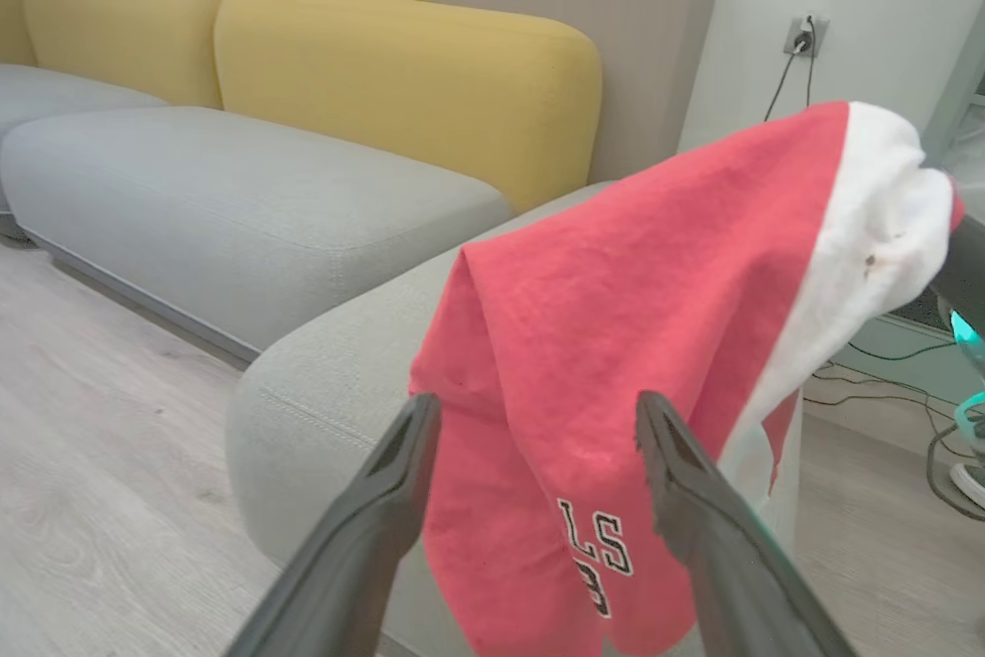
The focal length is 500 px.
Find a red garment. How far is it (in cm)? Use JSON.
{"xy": [690, 288], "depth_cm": 13.6}
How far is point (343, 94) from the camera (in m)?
1.280
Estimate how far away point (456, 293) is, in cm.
16.4
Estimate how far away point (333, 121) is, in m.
1.326
